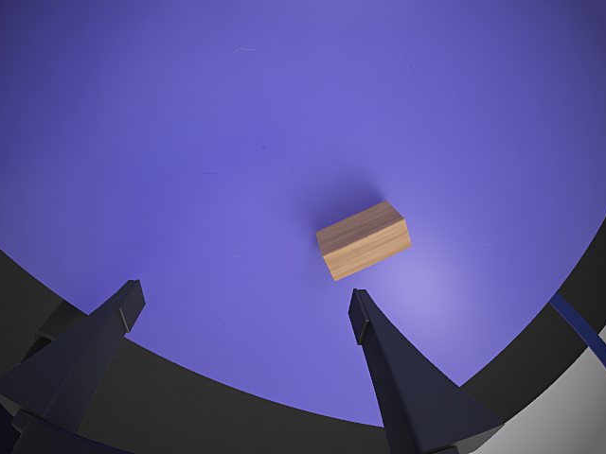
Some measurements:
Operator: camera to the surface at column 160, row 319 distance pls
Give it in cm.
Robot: 31.3 centimetres.
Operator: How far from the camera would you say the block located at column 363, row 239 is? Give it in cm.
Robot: 23.3 centimetres.
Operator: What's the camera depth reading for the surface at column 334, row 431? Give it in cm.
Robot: 190.8 centimetres.
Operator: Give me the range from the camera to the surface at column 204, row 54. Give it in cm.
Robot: 19.9 centimetres.
